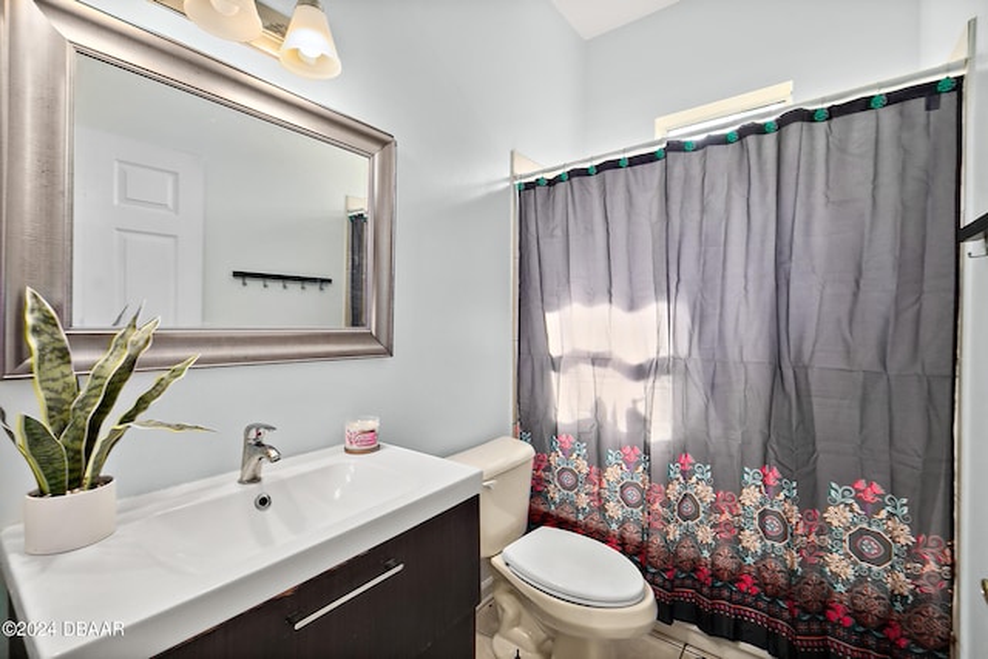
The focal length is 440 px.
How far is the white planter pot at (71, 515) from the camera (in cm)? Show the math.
Edges: (23, 528), (117, 507)
Real span ≈ 15.7 cm
Span in pixels = √((117 - 23)² + (528 - 507)²) = 96 px
Distance from the camera = focal length × real span / span in pixels = 440 × 15.7 / 96 = 72.0 cm
